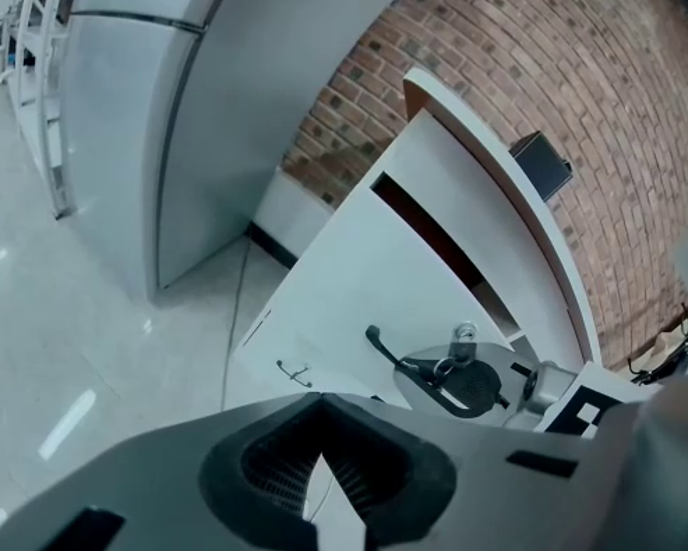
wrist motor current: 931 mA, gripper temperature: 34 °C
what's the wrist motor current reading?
the wrist motor current is 931 mA.
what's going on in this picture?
a wide-angle view past a gripper shows a white cabinet with a dark handle, next to a big pale appliance-like unit and a brick wall, on a shiny light floor.
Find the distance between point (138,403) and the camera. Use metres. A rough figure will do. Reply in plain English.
The distance from the camera to point (138,403) comes out to 0.33 metres.
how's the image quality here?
it's a bit soft and strongly warped by the fisheye lens, with a cool tint.
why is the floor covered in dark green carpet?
it's not, it's a shiny pale floor
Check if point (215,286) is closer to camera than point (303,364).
Nope
